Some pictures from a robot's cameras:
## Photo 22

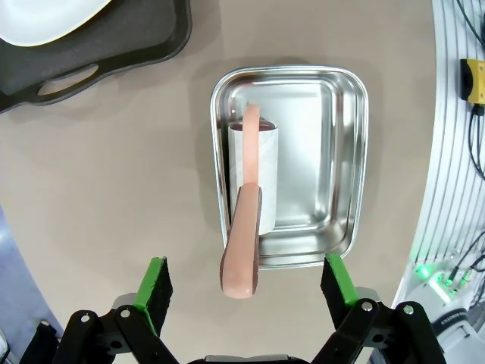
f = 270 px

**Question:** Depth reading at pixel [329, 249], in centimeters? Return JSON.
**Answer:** {"value_cm": 27.0}

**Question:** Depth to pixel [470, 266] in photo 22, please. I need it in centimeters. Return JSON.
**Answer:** {"value_cm": 45.9}

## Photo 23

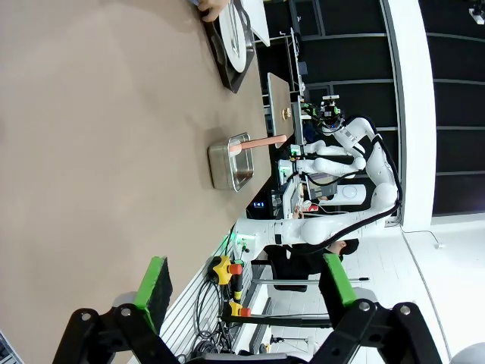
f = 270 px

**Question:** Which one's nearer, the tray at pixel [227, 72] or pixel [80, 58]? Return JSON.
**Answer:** {"value": "pixel [80, 58]"}

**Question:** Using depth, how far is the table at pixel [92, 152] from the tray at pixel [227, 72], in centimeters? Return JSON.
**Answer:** {"value_cm": 52.4}

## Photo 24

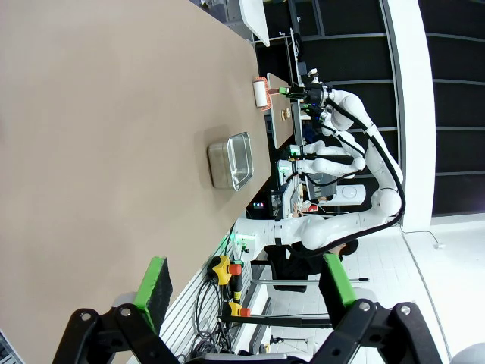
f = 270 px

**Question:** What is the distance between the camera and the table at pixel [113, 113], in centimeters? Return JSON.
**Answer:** {"value_cm": 33.6}

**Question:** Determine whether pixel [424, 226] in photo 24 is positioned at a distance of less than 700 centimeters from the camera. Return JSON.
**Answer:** {"value": true}

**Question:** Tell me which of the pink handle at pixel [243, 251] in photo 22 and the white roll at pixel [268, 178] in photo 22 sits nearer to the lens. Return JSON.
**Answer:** {"value": "pink handle"}

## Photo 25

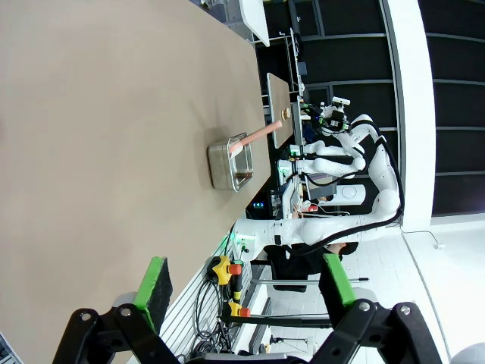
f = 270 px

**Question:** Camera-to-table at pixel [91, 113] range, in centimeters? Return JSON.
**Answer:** {"value_cm": 29.8}

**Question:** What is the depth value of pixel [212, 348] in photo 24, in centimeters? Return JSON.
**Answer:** {"value_cm": 84.1}

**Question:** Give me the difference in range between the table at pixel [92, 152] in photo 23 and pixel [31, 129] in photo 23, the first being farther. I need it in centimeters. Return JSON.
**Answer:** {"value_cm": 8.5}

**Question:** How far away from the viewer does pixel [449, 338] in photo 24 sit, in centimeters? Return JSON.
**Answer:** {"value_cm": 176.2}

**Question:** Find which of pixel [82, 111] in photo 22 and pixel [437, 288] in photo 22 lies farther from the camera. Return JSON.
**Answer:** {"value": "pixel [437, 288] in photo 22"}

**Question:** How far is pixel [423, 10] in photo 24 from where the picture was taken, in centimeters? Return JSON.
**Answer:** {"value_cm": 314.2}

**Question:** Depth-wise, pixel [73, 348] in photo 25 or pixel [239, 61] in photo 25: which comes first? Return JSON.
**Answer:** {"value": "pixel [73, 348] in photo 25"}

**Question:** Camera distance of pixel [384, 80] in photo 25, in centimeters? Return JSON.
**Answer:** {"value_cm": 385.8}

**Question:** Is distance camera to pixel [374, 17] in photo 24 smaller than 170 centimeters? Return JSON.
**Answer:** {"value": false}

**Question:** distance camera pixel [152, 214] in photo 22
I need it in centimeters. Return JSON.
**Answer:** {"value_cm": 30.6}

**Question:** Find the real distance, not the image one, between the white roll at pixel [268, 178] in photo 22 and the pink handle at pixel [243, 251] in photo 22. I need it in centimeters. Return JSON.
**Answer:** {"value_cm": 11.8}

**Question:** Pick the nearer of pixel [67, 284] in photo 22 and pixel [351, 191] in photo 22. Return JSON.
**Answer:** {"value": "pixel [351, 191] in photo 22"}

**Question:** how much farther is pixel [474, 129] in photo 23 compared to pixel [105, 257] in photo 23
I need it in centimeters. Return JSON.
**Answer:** {"value_cm": 306.6}

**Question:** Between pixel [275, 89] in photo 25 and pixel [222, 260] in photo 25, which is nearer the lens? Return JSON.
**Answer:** {"value": "pixel [222, 260] in photo 25"}

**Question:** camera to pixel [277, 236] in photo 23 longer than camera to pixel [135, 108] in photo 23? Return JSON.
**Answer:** {"value": true}

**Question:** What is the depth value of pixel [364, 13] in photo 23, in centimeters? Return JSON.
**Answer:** {"value_cm": 367.7}

